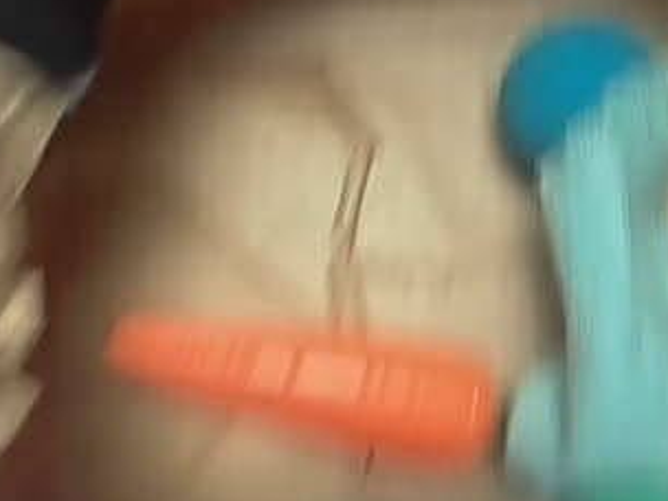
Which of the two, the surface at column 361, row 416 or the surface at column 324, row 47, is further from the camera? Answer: the surface at column 324, row 47
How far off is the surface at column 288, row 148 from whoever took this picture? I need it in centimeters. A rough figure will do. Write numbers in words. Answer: twenty centimetres
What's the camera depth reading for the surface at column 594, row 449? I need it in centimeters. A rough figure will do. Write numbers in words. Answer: fifteen centimetres
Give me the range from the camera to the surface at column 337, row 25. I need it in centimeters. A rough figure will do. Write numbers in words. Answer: twenty-one centimetres
